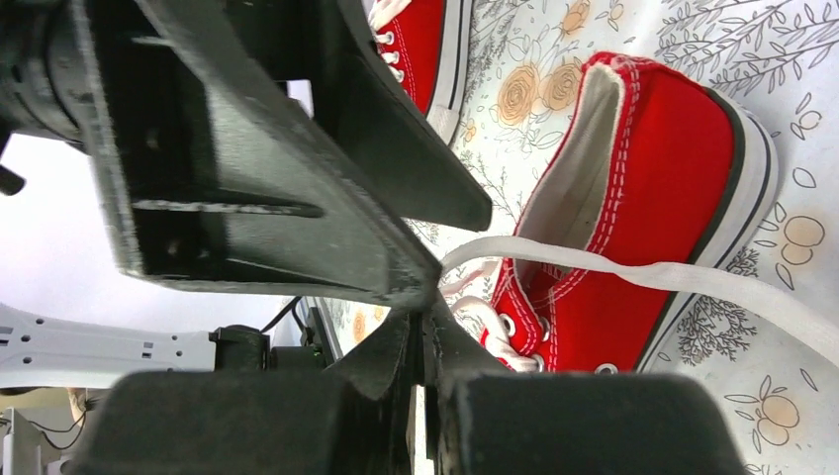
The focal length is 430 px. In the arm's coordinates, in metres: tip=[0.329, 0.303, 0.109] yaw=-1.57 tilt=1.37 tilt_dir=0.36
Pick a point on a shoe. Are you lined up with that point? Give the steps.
Shoe: at (651, 202)
Going straight down, the gripper lands at: (421, 294)
Error right in the image ≈ 0.056 m
Error up in the image ≈ 0.026 m
Image right, in the arm's axes = (cos(yaw), sin(yaw)) = (cos(-1.57), sin(-1.57)) = (0.001, -1.000)
Image up, in the arm's axes = (-sin(yaw), cos(yaw)) = (1.000, 0.001)
Move = error right × image right + error up × image up = 0.056 × (0.001, -1.000) + 0.026 × (1.000, 0.001) = (0.026, -0.056) m
Target = tip + move = (0.329, 0.303) + (0.026, -0.056) = (0.355, 0.247) m
Distance to move = √(0.026² + (-0.056)²) = 0.062 m
Lined up (within 0.02 m)? 0.062 ≥ 0.02, so no
